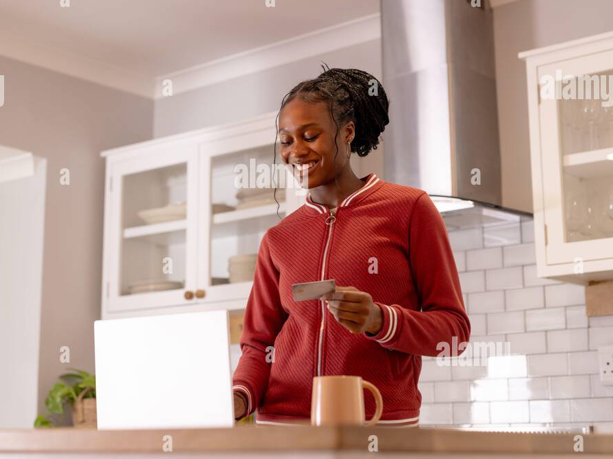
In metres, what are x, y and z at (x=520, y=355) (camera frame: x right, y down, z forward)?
(0.70, 0.41, 3.31)

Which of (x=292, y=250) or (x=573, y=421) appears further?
(x=573, y=421)

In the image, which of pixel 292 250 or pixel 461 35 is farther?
pixel 461 35

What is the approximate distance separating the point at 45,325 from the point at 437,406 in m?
1.58

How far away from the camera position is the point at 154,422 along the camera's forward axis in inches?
53.9

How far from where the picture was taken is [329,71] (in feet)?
6.48

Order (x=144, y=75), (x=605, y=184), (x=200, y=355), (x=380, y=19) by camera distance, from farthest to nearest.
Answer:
(x=144, y=75) > (x=380, y=19) > (x=605, y=184) > (x=200, y=355)

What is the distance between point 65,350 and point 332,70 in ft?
8.05

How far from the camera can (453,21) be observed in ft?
11.1

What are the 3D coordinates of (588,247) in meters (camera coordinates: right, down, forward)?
(0.83, 0.05, 2.96)

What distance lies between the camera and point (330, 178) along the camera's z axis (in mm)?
1858

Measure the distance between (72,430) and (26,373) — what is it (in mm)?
3016

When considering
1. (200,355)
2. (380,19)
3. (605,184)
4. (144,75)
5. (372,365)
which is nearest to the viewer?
(200,355)

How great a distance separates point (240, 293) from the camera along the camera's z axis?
3675 millimetres

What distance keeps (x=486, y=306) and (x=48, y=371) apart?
1743mm

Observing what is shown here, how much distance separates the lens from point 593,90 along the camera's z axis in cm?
304

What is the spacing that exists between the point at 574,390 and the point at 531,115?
88cm

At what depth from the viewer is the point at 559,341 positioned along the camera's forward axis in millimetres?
3243

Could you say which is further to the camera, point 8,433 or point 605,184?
point 605,184

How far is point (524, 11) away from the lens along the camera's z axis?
3487 mm

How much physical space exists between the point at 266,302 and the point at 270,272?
0.20ft

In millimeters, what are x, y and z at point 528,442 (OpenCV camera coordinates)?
(258, 247, 1177)

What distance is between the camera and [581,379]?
3.19 meters
